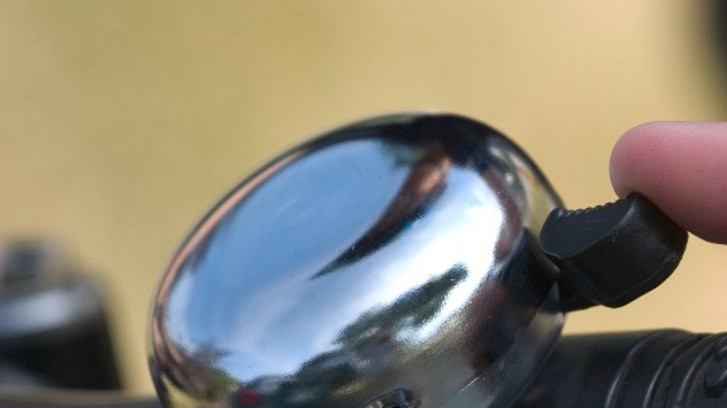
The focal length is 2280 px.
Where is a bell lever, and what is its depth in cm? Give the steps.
Pixel: (612, 251)
Edge pixels: (552, 262), (687, 236)
Apparent span = sqrt((687 - 552)^2 + (262 - 236)^2) = 137 px
Actual span ≈ 1.9 cm
Distance = focal length * actual span / apparent span = 2280 * 1.9 / 137 = 31.6 cm
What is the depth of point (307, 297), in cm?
30.4
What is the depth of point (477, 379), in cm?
31.2
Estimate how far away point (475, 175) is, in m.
0.319
